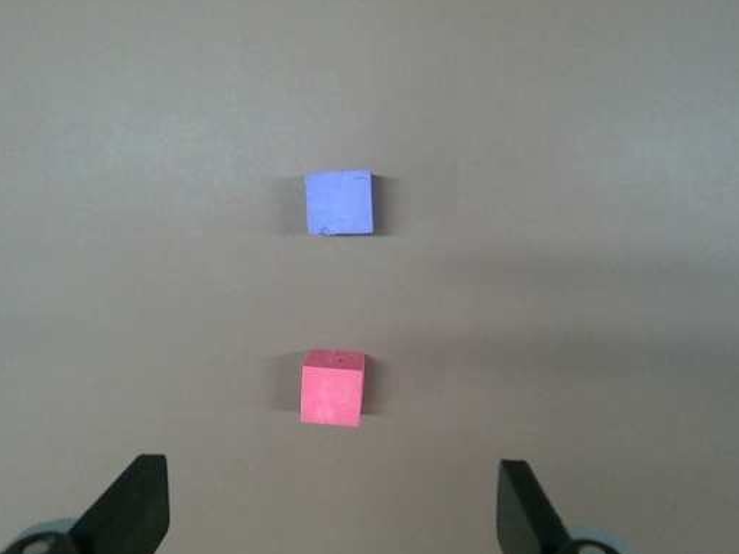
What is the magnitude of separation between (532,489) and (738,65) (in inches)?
23.42

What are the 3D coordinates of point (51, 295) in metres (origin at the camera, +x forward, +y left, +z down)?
(0.612, 0.350, 0.021)

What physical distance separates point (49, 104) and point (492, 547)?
2.244 feet

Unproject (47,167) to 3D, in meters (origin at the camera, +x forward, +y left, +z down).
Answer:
(0.592, 0.343, -0.117)

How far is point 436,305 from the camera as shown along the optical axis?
1.965ft

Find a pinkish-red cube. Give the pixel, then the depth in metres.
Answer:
(333, 392), 0.556 metres

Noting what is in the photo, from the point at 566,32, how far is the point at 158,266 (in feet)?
1.592

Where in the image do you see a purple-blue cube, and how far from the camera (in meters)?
(339,203), 0.530 meters

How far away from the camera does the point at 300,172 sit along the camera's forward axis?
584 millimetres

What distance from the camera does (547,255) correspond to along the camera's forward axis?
0.587m

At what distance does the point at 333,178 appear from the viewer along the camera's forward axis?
1.732 feet

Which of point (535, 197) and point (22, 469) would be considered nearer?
point (535, 197)

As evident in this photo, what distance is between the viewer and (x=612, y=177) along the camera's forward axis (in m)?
0.574

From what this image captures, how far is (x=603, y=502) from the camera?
0.623 meters

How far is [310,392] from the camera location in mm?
558

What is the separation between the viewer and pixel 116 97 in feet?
1.901

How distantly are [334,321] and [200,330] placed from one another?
148mm
